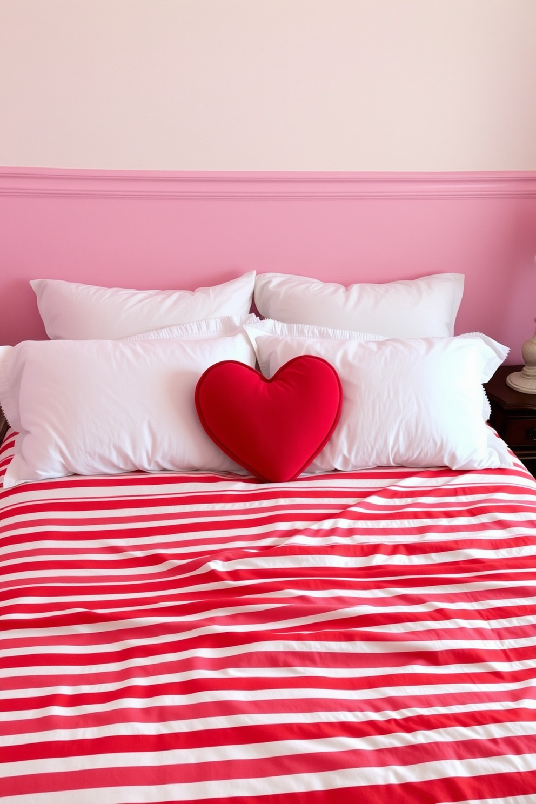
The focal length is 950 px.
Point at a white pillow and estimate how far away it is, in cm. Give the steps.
Position in the image: (404, 400)
Edge pixels: (262, 368), (506, 446)
Span in the image = √((506 - 262)² + (446 - 368)²) = 256 px
Physical span ≈ 71.1 cm
Distance = focal length × physical span / span in the image = 950 × 71.1 / 256 = 263.8 cm
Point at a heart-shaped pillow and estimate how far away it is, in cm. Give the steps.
Position in the image: (270, 414)
Edge pixels: (199, 414), (340, 414)
Span in the image = 340 - 199 = 141 px
Physical span ≈ 38.4 cm
Distance = focal length × physical span / span in the image = 950 × 38.4 / 141 = 258.7 cm
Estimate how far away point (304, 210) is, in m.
3.065
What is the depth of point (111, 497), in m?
2.532
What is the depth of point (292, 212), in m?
3.063
